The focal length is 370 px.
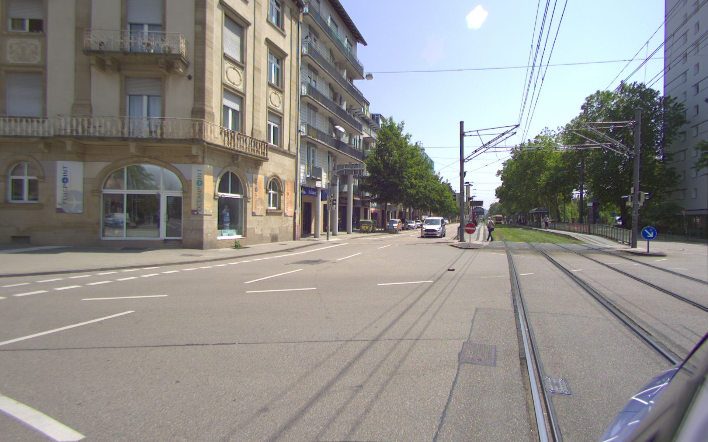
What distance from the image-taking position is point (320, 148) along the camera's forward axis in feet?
95.2

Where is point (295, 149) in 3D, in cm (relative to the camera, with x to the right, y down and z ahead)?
(-361, -435, 2461)

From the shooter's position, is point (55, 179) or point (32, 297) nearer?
point (32, 297)

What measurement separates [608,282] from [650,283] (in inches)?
42.2

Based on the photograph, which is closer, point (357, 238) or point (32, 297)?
point (32, 297)

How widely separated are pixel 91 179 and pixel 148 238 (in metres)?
3.51

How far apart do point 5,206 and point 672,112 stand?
70.2 m

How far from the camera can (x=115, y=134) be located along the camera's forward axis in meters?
16.5

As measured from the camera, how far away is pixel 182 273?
411 inches

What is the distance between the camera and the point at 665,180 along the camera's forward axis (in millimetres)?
50609

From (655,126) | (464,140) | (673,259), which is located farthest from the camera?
(655,126)

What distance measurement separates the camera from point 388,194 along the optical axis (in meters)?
43.6

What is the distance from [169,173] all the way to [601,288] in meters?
16.7

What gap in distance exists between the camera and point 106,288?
8.16m

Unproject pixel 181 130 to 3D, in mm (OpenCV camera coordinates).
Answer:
(-7657, -3765, 16698)

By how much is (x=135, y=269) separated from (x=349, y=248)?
11050mm

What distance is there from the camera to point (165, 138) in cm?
1566

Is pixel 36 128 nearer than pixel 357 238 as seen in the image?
Yes

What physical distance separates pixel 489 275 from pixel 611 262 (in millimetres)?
6417

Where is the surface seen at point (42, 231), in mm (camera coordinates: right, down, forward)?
(-13507, 626, 16147)

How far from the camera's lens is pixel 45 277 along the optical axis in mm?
9810

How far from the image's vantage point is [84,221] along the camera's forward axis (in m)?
16.3

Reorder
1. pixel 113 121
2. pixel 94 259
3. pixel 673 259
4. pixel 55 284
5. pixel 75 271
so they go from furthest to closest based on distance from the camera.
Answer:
pixel 113 121 → pixel 673 259 → pixel 94 259 → pixel 75 271 → pixel 55 284
